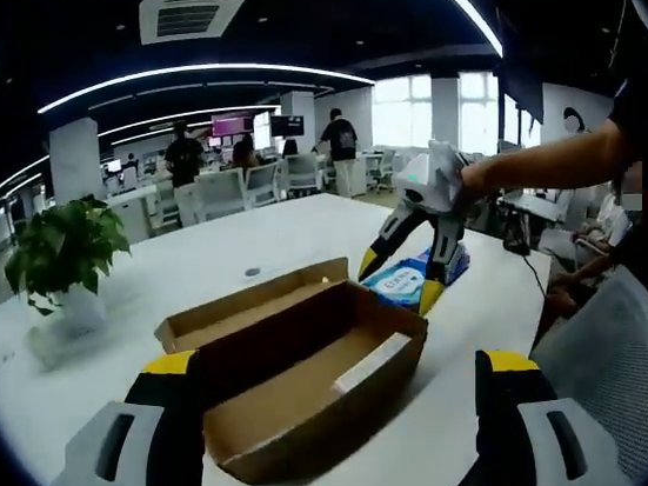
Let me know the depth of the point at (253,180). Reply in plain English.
Around 8.3 ft.
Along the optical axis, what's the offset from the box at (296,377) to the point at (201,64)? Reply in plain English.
By about 8.9 ft.
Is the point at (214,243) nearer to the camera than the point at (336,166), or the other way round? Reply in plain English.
The point at (214,243), by the look of it.
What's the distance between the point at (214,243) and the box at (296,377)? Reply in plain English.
My estimate is 2.1 ft.
